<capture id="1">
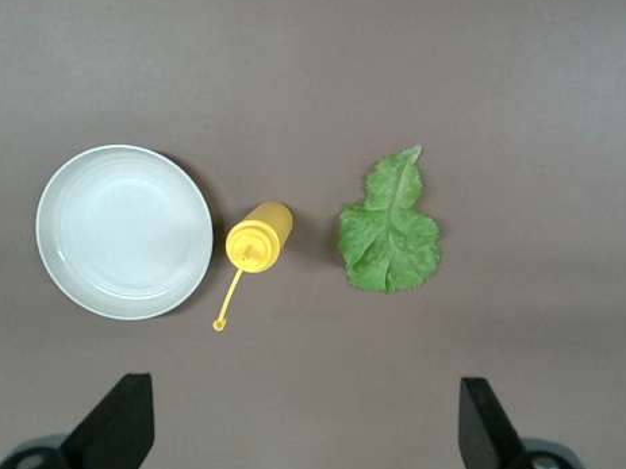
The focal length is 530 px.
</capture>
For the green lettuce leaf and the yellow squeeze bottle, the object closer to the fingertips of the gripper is the yellow squeeze bottle.
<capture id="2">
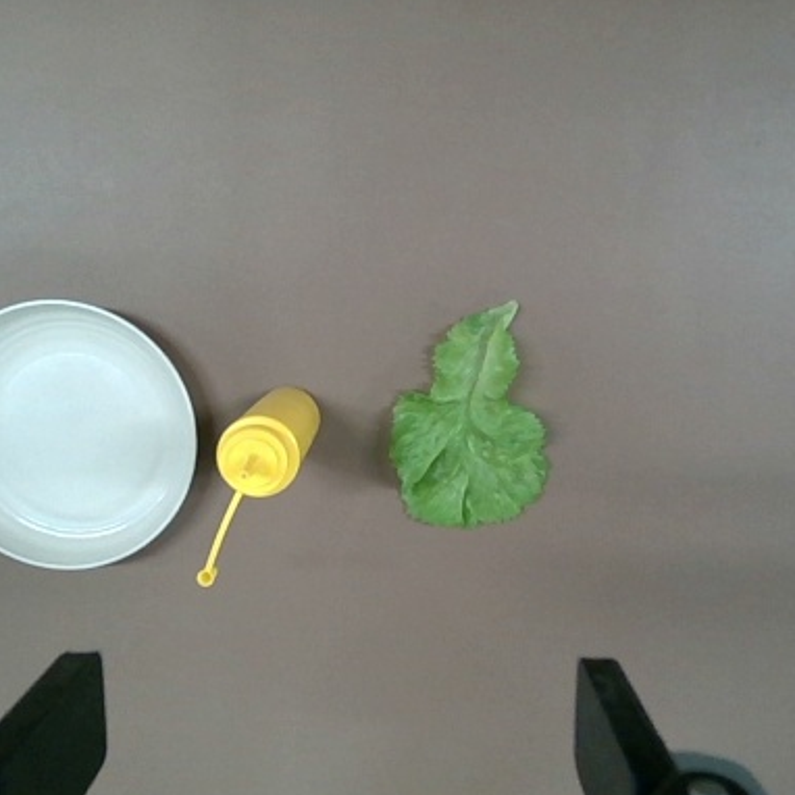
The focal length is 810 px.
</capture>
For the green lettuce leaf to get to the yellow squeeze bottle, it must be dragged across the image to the left.
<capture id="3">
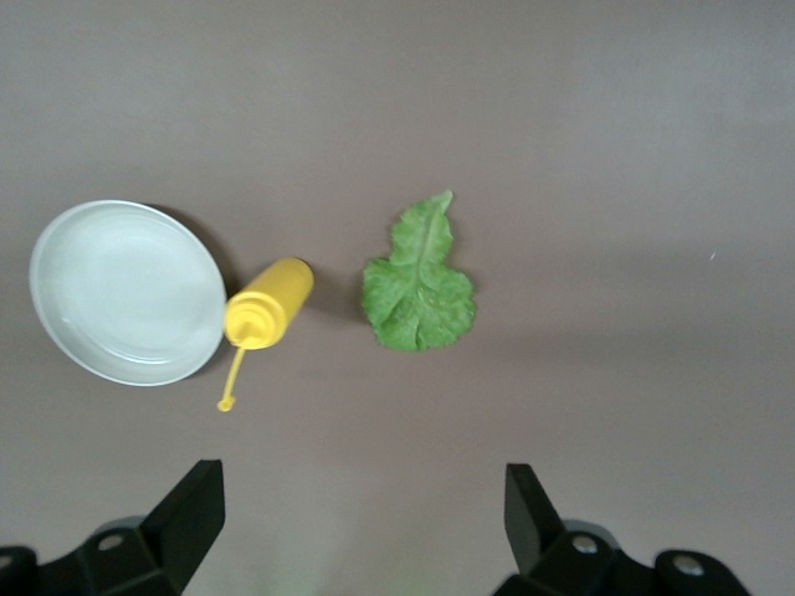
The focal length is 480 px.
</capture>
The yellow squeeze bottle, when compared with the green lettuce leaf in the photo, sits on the left.
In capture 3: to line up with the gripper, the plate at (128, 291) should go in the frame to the right.
